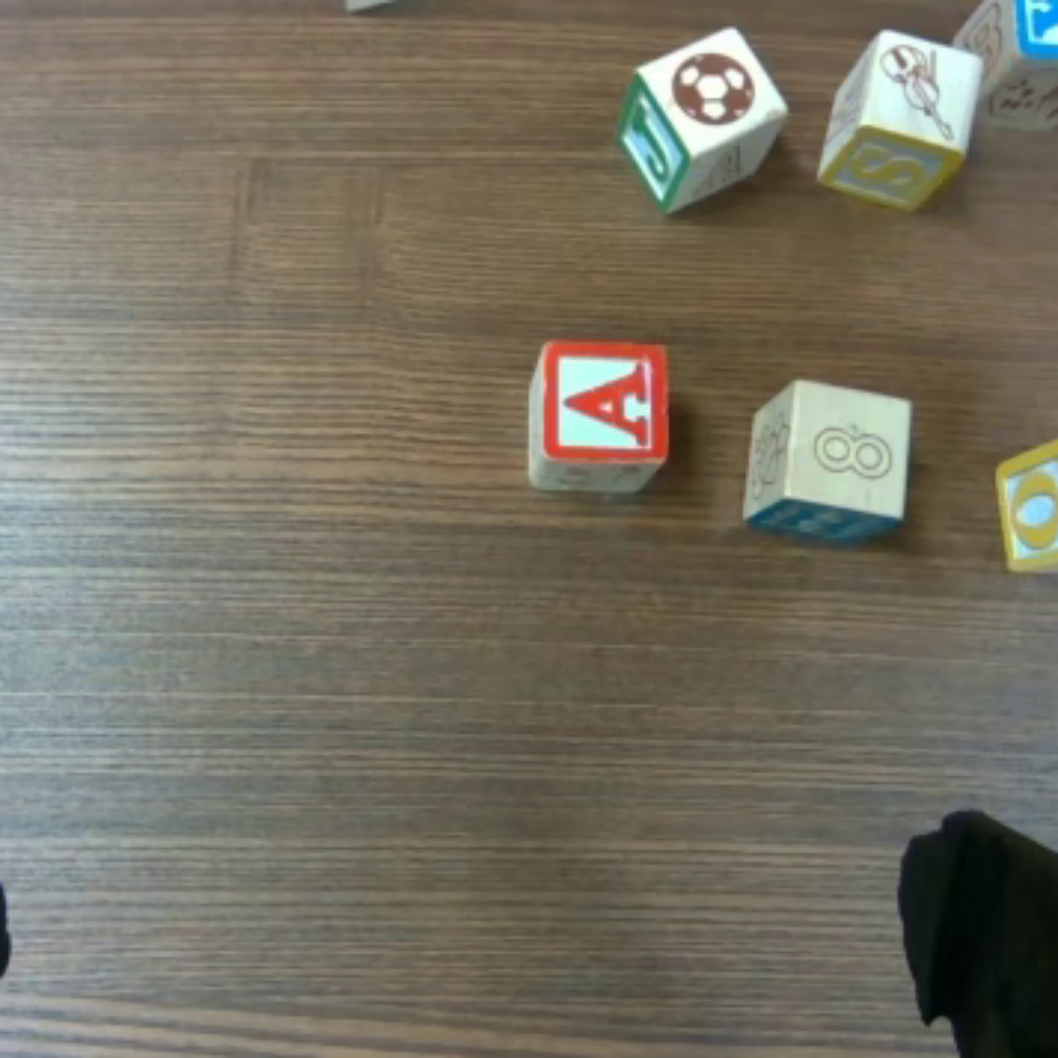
**Question:** What does the ball cube @ (827,491) measure across?
Options: 0.7 inches | 1.4 inches
**Answer:** 1.4 inches

**Question:** What's the depth of the blue-edged cube @ (1044,34) in this frame?
Options: 5.4 inches | 1.6 inches | 2.9 inches | 10.0 inches
**Answer:** 10.0 inches

**Question:** Report the depth value at the ball cube @ (827,491).
Options: 14.7 inches | 8.9 inches | 5.4 inches
**Answer:** 8.9 inches

